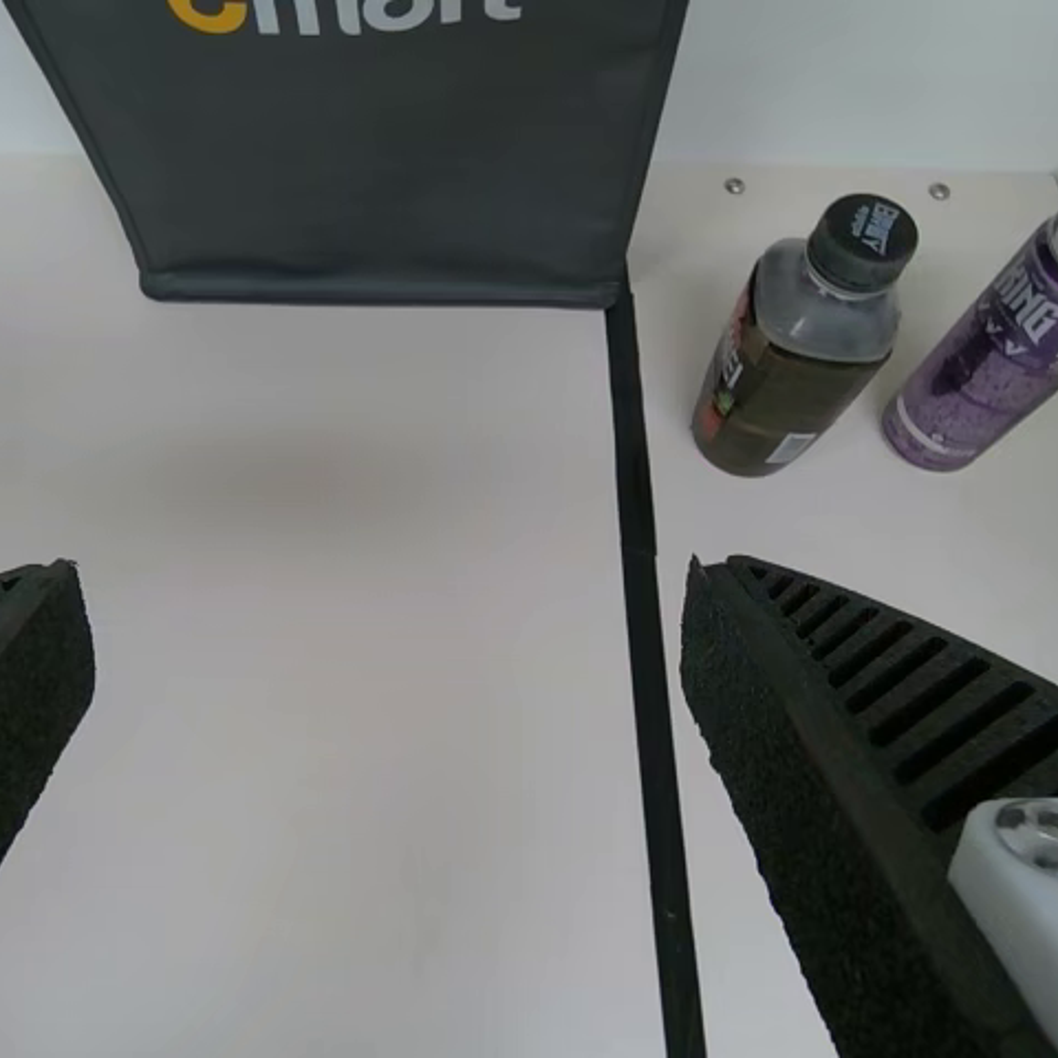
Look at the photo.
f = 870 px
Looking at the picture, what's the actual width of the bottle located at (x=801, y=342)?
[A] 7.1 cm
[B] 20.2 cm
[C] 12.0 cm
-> [A]
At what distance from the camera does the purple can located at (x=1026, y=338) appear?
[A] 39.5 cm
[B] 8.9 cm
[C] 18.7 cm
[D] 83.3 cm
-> [A]
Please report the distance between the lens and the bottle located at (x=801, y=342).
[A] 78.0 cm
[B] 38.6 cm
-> [B]
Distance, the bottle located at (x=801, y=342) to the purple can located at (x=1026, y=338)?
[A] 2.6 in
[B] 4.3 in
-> [B]
